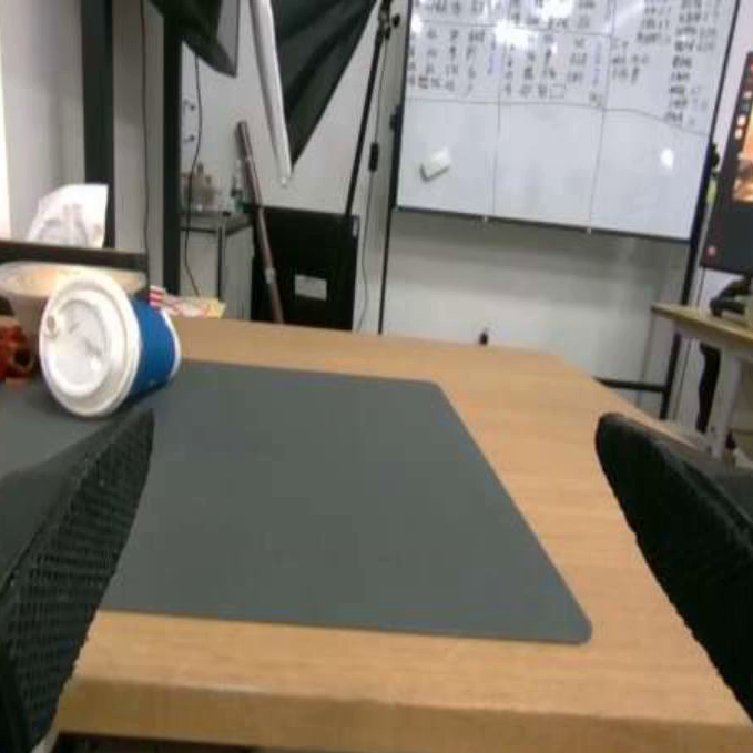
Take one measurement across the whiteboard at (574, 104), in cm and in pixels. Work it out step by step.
Physical size ≈ 143.5 cm
Opposite edges: (406, 84), (711, 121)
Size in the image = √((711 - 406)² + (121 - 84)²) = 307 px
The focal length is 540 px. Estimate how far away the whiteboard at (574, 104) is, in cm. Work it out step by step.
Distance from the camera = focal length × physical size / size in the image = 540 × 143.5 / 307 = 252.4 cm
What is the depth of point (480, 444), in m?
0.47
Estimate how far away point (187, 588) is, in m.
0.27
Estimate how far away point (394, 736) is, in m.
0.22
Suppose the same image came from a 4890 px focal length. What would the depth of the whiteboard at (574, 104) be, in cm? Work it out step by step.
Distance from the camera = focal length × physical size / size in the image = 4890 × 143.5 / 307 = 2285.7 cm
